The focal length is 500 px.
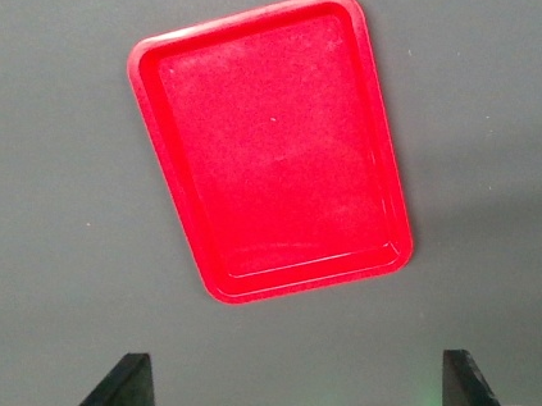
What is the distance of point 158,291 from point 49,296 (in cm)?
15.2

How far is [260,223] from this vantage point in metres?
0.629

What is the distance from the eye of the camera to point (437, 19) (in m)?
0.521

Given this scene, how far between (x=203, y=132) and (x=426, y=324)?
1.246ft

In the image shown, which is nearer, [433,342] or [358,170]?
[358,170]

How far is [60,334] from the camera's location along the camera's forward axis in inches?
28.76

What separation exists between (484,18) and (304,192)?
0.284 m

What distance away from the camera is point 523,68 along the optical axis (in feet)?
1.713

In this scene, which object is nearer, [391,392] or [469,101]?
[469,101]

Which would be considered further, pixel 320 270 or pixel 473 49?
pixel 320 270

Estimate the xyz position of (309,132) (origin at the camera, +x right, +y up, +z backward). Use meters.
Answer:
(0.046, 0.083, -0.582)

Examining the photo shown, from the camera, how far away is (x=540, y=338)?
0.627m

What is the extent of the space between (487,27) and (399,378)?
47.0 cm

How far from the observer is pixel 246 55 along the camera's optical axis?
0.564 metres

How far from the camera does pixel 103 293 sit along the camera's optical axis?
2.291 ft

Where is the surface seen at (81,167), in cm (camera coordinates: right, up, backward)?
(-23.1, 4.4, -64.2)

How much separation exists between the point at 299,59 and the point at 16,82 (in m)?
0.335

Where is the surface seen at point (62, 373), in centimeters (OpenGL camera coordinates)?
(-29.7, -24.5, -75.3)

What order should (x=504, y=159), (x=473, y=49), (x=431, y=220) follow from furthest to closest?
(x=431, y=220)
(x=504, y=159)
(x=473, y=49)

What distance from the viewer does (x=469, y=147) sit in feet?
1.839

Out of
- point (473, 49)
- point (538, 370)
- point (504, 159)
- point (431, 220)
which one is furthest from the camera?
point (538, 370)

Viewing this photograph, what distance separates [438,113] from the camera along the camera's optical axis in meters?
0.553

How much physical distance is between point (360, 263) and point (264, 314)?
154 millimetres
